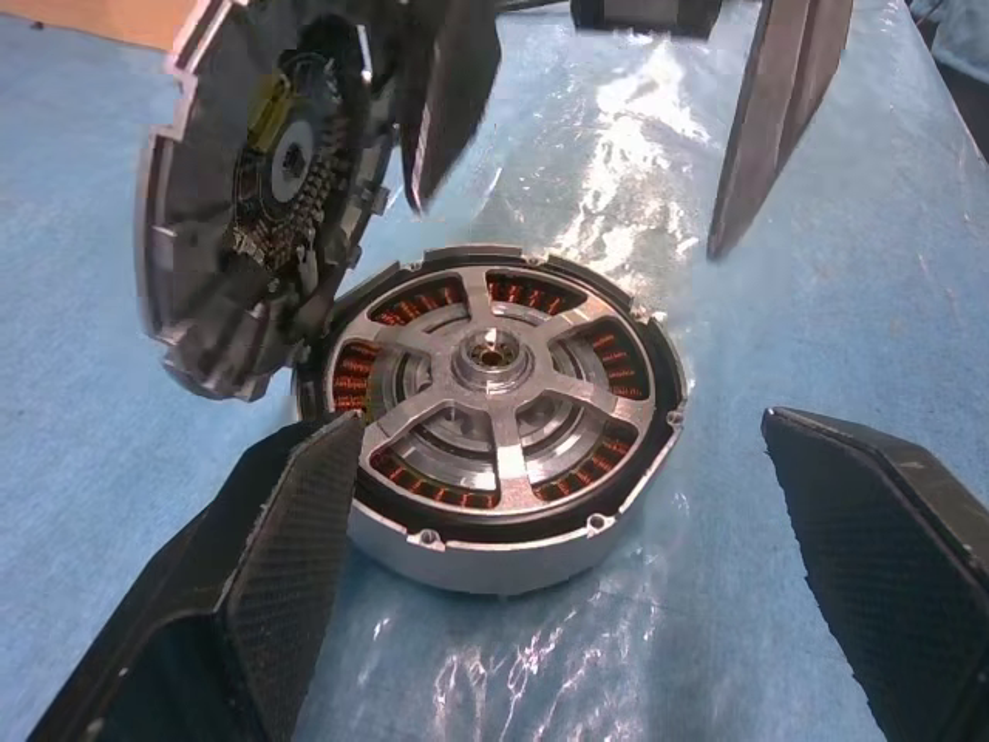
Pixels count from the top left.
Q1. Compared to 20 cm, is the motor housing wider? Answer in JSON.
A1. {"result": false}

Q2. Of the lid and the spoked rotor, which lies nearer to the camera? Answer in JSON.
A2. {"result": "lid"}

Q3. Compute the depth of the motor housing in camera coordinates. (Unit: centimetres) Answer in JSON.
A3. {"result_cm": 12.2}

